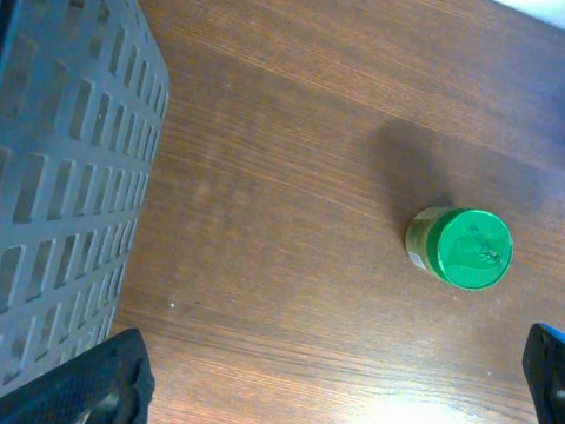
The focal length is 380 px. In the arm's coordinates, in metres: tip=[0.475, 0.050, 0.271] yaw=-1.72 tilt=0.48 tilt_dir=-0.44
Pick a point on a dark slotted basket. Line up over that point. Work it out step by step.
Dark slotted basket: at (44, 177)
Spot straight below the gripper: (294, 248)
Gap right in the picture ≈ -0.110 m
Gap up in the picture ≈ 0.047 m
Picture right, in the arm's axes = (cos(yaw), sin(yaw)) = (cos(-1.72), sin(-1.72)) = (-0.149, -0.989)
Picture up, in the arm's axes = (-sin(yaw), cos(yaw)) = (0.989, -0.149)
Move = gap right × picture right + gap up × picture up = -0.110 × (-0.149, -0.989) + 0.047 × (0.989, -0.149) = (0.063, 0.102) m
Goal = tip + move = (0.475, 0.050) + (0.063, 0.102) = (0.538, 0.152) m
Distance to move = √(0.063² + 0.102²) = 0.120 m
Lined up already (within 0.02 m)? 0.120 ≥ 0.02, so no
